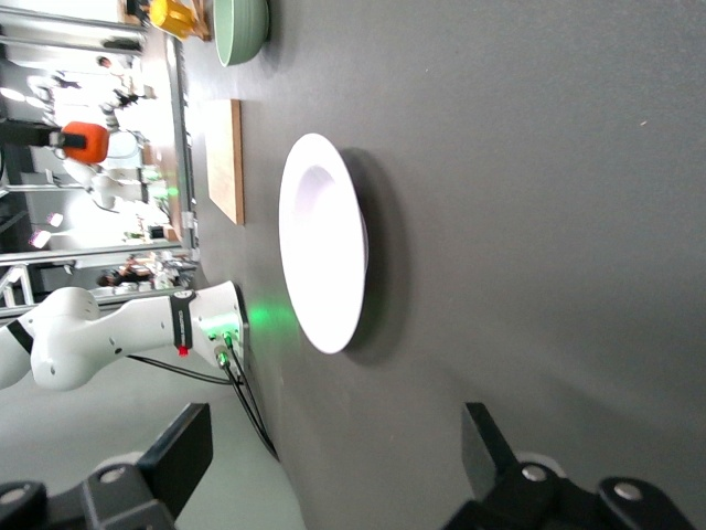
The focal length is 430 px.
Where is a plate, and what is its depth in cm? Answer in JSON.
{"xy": [322, 226], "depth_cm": 46.9}
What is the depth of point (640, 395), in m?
0.19
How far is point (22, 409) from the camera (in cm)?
88.6
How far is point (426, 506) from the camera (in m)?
0.36
